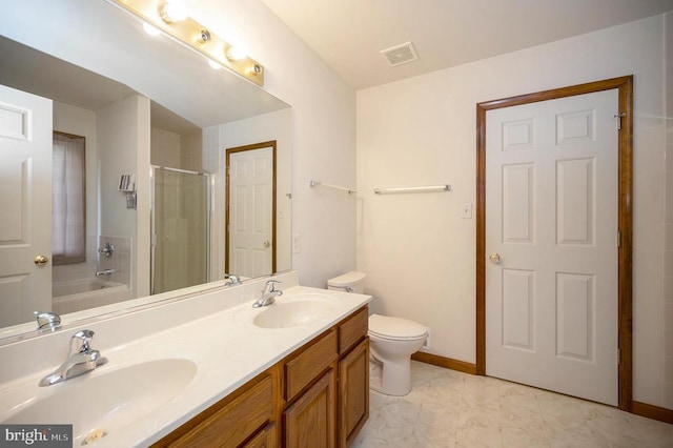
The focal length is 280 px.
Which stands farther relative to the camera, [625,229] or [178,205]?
[625,229]

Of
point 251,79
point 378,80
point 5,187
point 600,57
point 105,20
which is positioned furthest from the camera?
point 378,80

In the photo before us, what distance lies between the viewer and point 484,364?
6.91 ft

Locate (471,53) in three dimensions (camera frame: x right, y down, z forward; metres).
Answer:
(0.98, -1.24, 2.01)

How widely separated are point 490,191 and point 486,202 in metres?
0.08

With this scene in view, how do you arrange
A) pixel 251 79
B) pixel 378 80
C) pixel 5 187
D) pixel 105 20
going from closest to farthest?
pixel 5 187 → pixel 105 20 → pixel 251 79 → pixel 378 80

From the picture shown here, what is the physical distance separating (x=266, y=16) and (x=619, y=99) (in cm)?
222

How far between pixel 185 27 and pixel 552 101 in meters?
2.24

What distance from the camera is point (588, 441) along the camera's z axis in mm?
1504

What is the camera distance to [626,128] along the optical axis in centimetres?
170

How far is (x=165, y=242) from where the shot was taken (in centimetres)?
114

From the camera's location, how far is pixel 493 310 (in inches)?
82.0

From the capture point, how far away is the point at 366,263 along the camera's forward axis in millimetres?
2586

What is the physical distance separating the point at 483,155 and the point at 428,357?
5.53 ft

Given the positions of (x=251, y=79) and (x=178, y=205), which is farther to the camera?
(x=251, y=79)

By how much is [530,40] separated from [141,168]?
244 cm

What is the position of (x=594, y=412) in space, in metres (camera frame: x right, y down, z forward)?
(1.60, 1.17, 1.71)

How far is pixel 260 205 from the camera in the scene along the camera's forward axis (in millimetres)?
1610

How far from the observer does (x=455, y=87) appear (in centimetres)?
219

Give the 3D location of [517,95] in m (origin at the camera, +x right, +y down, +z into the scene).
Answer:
(1.31, -0.93, 2.00)

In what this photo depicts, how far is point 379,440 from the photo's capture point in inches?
59.9

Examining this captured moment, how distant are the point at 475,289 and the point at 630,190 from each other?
1.11m
